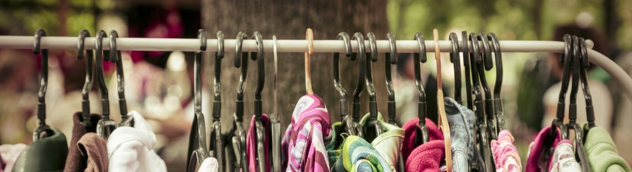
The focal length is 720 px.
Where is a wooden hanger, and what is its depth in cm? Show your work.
Pixel: (307, 61)
Edges: (308, 93), (309, 28)
Span in the image = sqrt((309 - 308)**2 + (93 - 28)**2) = 65 px
Actual span ~ 8.1 cm
Depth = focal length * actual span / span in the image = 720 * 8.1 / 65 = 89.7 cm
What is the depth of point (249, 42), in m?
0.900
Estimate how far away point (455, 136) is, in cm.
89.1
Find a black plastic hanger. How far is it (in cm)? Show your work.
Pixel: (420, 92)
Edges: (417, 32), (421, 144)
Span in the image = sqrt((421 - 417)**2 + (144 - 32)**2) = 112 px
Actual span ~ 14.1 cm
Depth = focal length * actual span / span in the image = 720 * 14.1 / 112 = 90.6 cm
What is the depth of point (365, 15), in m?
1.268
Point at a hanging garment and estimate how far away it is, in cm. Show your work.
Pixel: (413, 135)
Edges: (401, 147), (436, 124)
Span in the image = sqrt((436 - 401)**2 + (147 - 124)**2) = 42 px
Actual span ~ 5.2 cm
Depth = focal length * actual span / span in the image = 720 * 5.2 / 42 = 89.1 cm
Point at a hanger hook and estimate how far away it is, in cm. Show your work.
Pixel: (42, 89)
Edges: (40, 28), (43, 137)
Span in the image = sqrt((43 - 40)**2 + (137 - 28)**2) = 109 px
Actual span ~ 13.3 cm
Depth = focal length * actual span / span in the image = 720 * 13.3 / 109 = 87.9 cm
